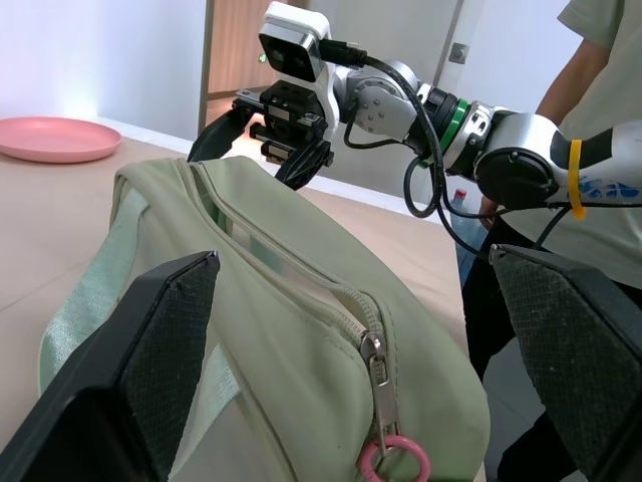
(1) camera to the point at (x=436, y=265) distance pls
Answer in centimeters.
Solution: 53.3 centimeters
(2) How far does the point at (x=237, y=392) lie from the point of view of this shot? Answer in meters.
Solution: 0.136 meters
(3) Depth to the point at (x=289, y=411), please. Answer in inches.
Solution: 5.3 inches
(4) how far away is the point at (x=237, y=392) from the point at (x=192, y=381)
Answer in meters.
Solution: 0.058 meters
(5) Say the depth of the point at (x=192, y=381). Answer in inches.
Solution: 3.2 inches
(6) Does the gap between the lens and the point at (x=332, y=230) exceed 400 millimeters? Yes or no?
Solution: no
